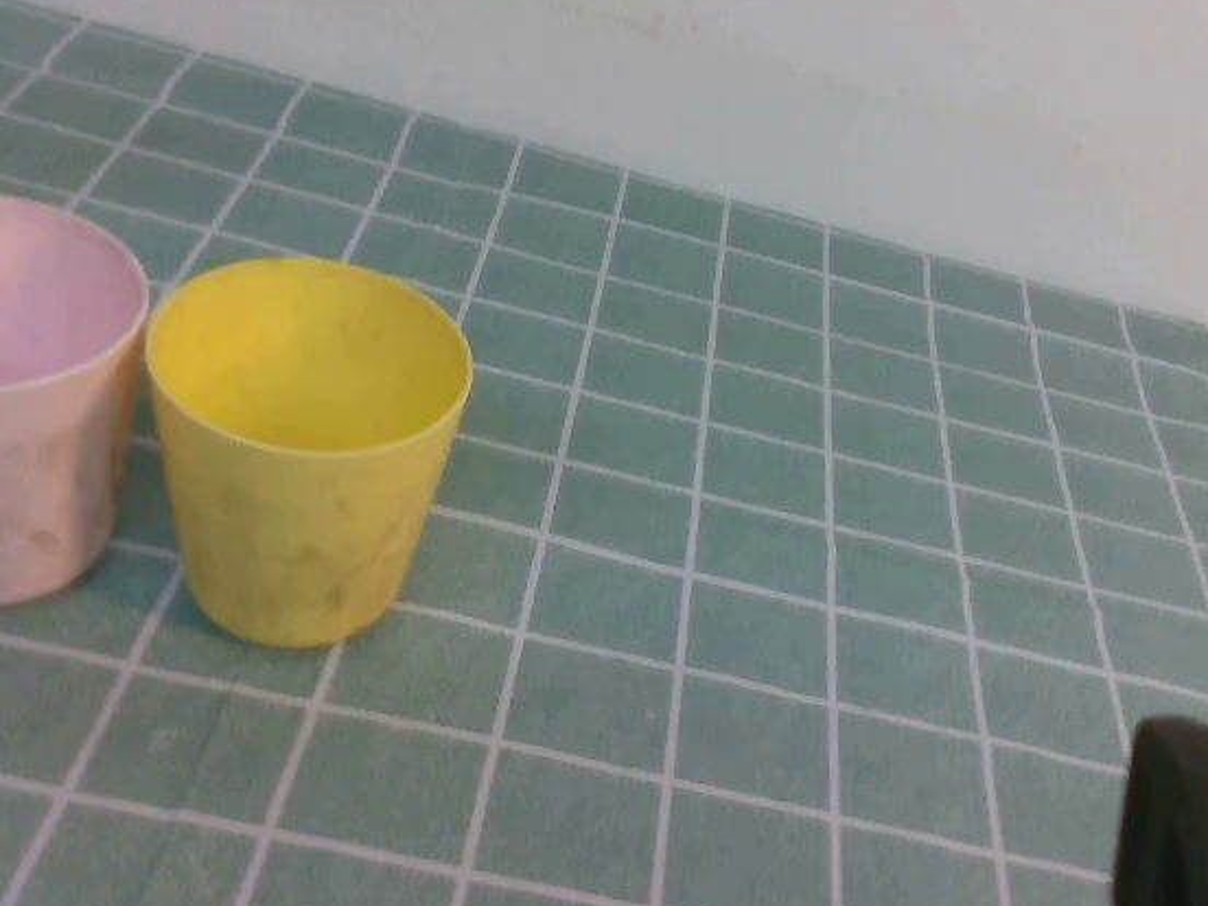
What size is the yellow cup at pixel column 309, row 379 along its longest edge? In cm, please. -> 9.8
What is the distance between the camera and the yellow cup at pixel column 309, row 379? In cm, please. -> 36.0
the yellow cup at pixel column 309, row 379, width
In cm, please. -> 6.7
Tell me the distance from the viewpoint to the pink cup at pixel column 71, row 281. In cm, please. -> 33.5
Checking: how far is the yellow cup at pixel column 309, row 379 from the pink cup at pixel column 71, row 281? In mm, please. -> 63
